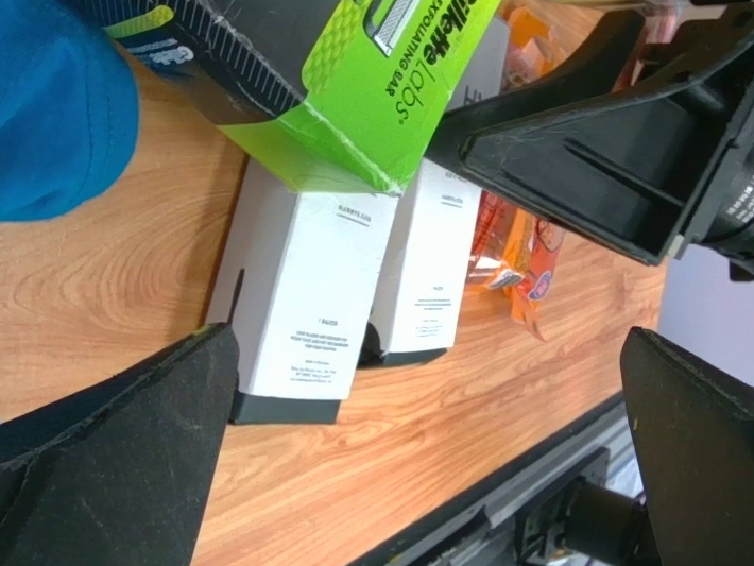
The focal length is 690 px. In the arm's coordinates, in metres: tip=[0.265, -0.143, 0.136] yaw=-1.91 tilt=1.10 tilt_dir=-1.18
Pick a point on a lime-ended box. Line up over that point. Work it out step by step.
Lime-ended box: at (380, 24)
Where the gripper would land: (99, 256)
Gap right in the picture ~ 0.045 m
Gap up in the picture ~ 0.071 m
Picture right, in the arm's axes = (cos(yaw), sin(yaw)) = (cos(-1.91), sin(-1.91)) = (-0.333, -0.943)
Picture up, in the arm's axes = (-sin(yaw), cos(yaw)) = (0.943, -0.333)
Move = gap right * picture right + gap up * picture up = 0.045 * (-0.333, -0.943) + 0.071 * (0.943, -0.333) = (0.052, -0.066) m
Goal = tip + move = (0.265, -0.143) + (0.052, -0.066) = (0.317, -0.209) m
Length of the move = sqrt(0.052**2 + (-0.066)**2) = 0.084 m
Lined up before the move (within 0.02 m)? 0.084 >= 0.02, so no
